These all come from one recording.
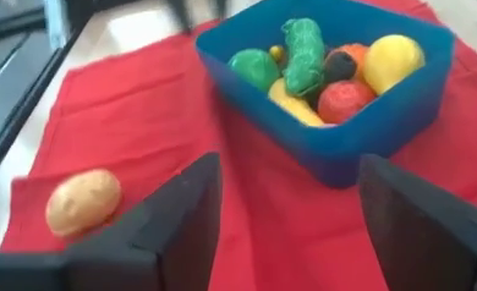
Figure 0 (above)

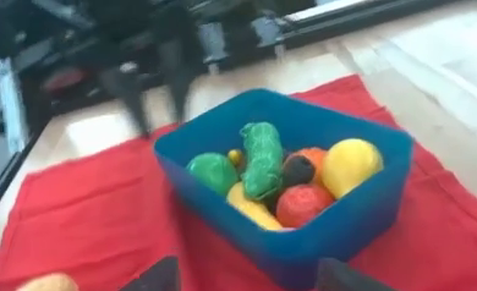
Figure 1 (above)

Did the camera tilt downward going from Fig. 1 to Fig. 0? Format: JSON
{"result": "yes"}
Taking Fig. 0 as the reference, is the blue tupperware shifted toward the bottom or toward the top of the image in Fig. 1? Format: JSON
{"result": "toward the bottom"}
